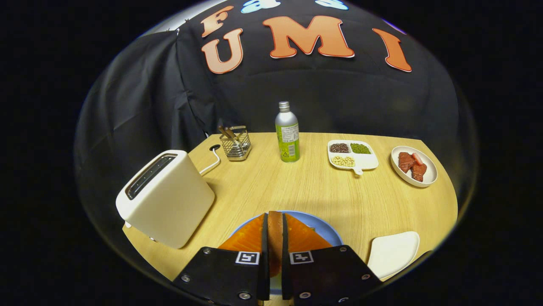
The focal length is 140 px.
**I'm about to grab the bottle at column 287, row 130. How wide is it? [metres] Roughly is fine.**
0.06 metres

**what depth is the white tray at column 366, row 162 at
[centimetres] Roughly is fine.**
35 centimetres

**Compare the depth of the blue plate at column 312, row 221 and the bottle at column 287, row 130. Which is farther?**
the bottle

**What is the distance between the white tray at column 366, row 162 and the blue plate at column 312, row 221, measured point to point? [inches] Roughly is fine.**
11 inches

